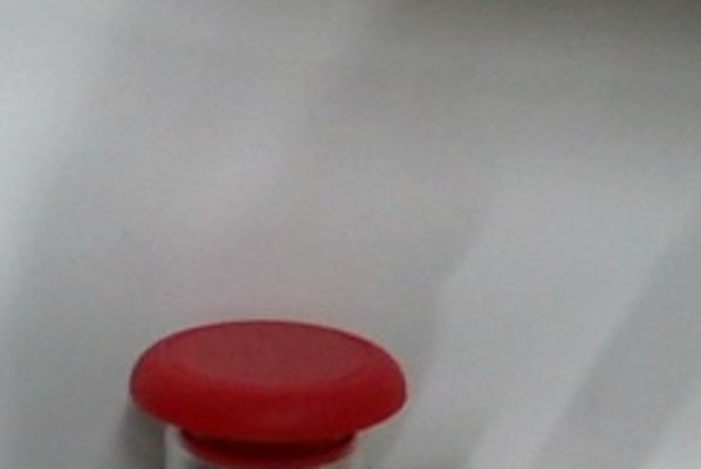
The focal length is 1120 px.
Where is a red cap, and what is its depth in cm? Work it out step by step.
Pixel: (262, 392)
Opposite edges: (133, 394), (406, 394)
Span in pixels = 406 - 133 = 273 px
Actual span: about 3.8 cm
Distance from the camera = focal length * actual span / span in pixels = 1120 * 3.8 / 273 = 15.6 cm
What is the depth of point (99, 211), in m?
0.167
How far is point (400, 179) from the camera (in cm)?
17.2
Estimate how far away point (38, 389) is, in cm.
17.3
